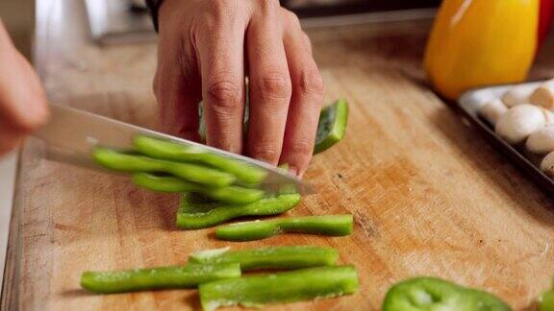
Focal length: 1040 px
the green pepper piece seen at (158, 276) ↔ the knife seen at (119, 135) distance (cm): 8.9
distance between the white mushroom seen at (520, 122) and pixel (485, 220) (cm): 9.2
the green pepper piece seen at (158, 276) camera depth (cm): 56.6
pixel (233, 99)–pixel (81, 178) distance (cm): 12.9
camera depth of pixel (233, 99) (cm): 60.8
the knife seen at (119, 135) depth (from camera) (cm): 60.0
